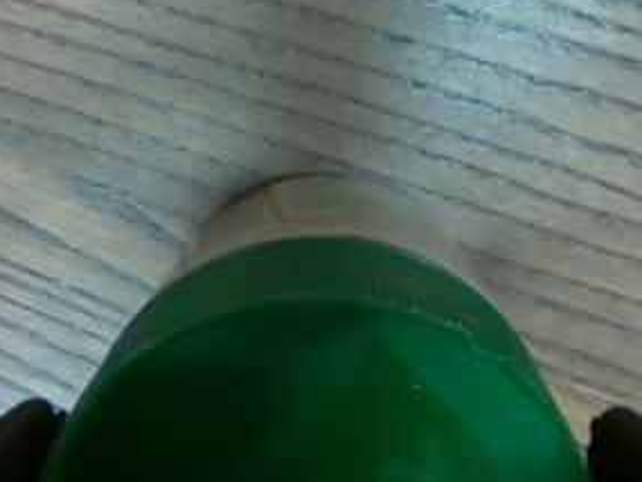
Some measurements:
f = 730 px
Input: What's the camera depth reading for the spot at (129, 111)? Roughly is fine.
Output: approximately 16 cm
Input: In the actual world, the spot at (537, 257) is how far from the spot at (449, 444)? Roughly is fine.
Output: approximately 10 cm
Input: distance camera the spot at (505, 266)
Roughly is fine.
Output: approximately 16 cm
